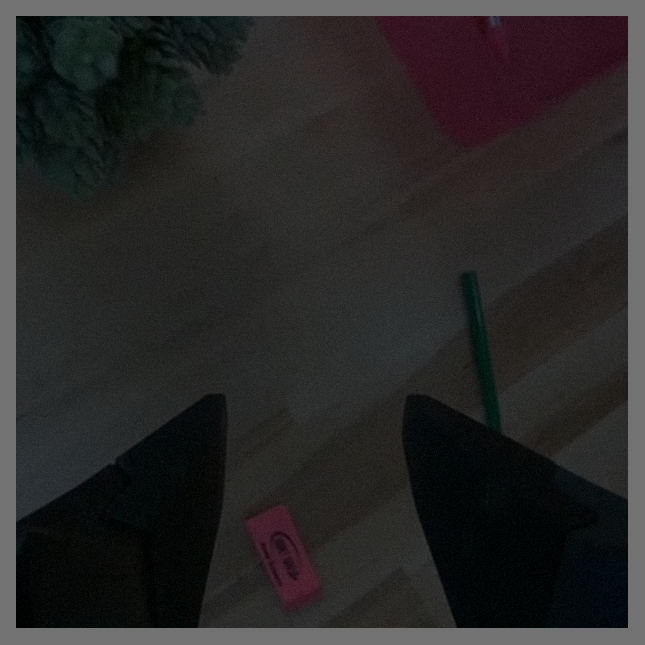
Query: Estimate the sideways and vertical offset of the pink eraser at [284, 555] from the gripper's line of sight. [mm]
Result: I'd say 6 millimetres left and 140 millimetres down.
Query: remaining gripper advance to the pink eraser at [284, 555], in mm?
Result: Estimated 116 millimetres.
